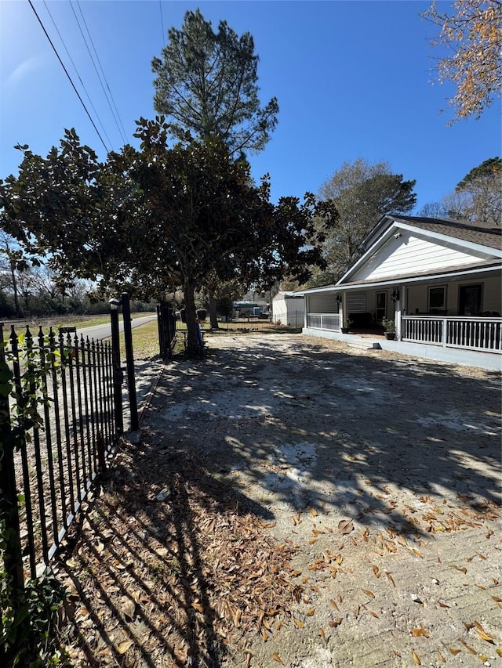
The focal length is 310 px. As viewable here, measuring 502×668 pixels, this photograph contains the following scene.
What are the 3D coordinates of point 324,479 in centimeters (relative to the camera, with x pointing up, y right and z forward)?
(-152, 77, 322)

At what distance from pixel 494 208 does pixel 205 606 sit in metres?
32.0

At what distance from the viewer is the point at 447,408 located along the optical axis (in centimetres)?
526

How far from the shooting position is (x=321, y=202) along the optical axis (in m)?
10.0

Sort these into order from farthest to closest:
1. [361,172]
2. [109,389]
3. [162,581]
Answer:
[361,172]
[109,389]
[162,581]

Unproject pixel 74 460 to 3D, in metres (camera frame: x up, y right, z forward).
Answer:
(-1.49, -2.07, 3.61)

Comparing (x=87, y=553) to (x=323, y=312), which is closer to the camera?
(x=87, y=553)

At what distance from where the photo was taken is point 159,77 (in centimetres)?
1522

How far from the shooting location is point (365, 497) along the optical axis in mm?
2906

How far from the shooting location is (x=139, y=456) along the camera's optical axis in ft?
12.3

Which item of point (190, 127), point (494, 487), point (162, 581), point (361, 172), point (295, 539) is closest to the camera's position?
point (162, 581)

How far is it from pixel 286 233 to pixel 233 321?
27228mm

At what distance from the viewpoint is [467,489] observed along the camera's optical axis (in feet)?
9.84

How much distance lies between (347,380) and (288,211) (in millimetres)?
5266

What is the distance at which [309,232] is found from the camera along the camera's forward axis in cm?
1005

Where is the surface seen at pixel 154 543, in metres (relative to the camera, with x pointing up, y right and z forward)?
(-1.61, -0.74, 2.37)

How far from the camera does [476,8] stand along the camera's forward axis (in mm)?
6547

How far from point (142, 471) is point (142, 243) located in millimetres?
6101

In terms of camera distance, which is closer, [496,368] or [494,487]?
[494,487]

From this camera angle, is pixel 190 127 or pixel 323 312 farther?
pixel 323 312

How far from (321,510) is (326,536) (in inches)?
12.0

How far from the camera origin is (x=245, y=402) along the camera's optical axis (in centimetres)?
583

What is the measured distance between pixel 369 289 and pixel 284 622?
15.2 metres
